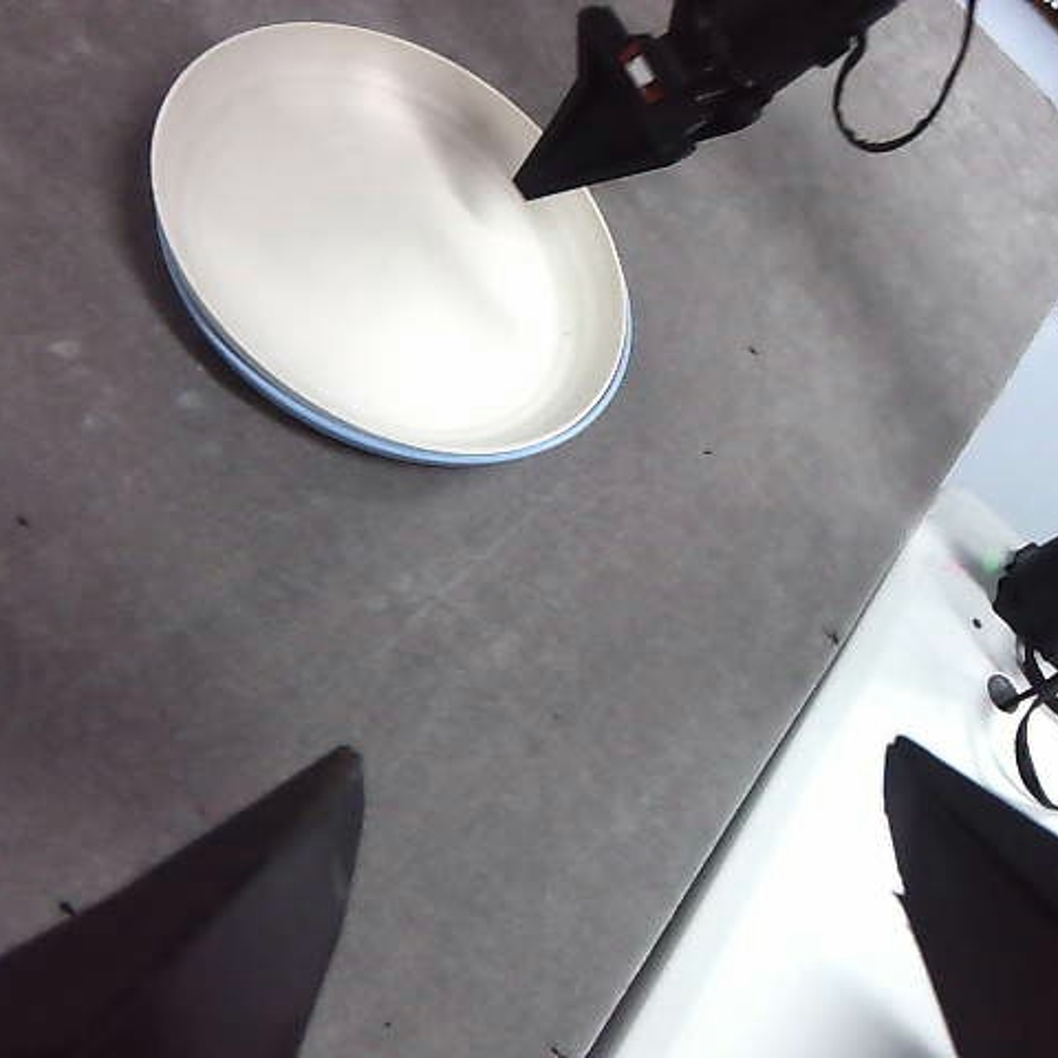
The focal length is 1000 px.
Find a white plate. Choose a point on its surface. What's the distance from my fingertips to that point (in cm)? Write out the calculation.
Where the fingertips would meet: pixel (635, 770), depth ≈ 12.3 cm
White plate: pixel (358, 252), depth ≈ 42.9 cm
Forward = object depth − fingertip depth = 42.9 − 12.3 = 30.6 cm
Right of the fingertips ≈ -11.6 cm
Down from the fingertips ≈ -14.9 cm
Straight-line distance = √(forward² + right² + down²) = √(30.6² + (-11.6)² + (-14.9)²) = 36.0 cm
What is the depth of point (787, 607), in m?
0.461
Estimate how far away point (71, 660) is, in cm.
30.9
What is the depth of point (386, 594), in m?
0.370
